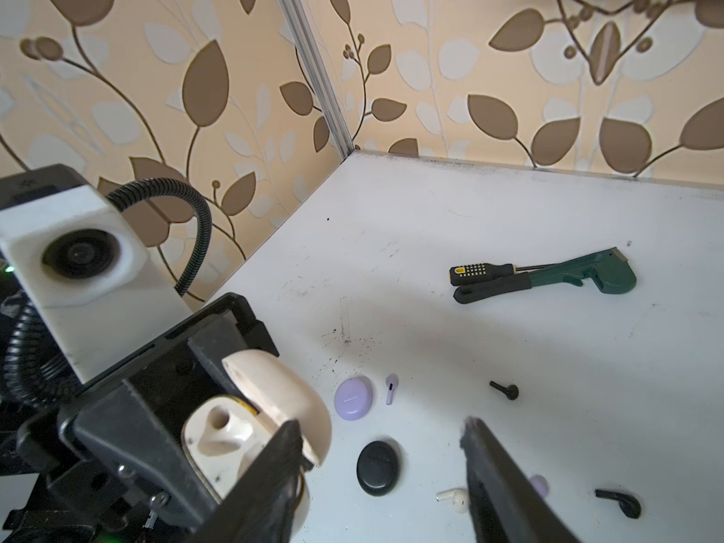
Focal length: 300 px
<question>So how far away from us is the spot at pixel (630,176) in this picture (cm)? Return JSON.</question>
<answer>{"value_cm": 49.0}</answer>
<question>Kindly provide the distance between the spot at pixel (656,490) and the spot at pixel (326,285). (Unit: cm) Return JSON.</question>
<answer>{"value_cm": 47.2}</answer>
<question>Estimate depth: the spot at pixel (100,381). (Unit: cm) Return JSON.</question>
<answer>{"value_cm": 15.2}</answer>
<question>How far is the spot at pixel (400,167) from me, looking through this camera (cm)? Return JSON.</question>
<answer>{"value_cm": 72.6}</answer>
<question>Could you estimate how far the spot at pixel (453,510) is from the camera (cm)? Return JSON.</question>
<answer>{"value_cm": 30.7}</answer>
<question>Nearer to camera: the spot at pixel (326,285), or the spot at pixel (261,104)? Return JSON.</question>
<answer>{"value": "spot at pixel (326,285)"}</answer>
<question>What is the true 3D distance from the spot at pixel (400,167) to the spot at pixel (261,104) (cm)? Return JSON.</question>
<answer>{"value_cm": 34.2}</answer>
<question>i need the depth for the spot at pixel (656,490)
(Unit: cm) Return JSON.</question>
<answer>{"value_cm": 26.0}</answer>
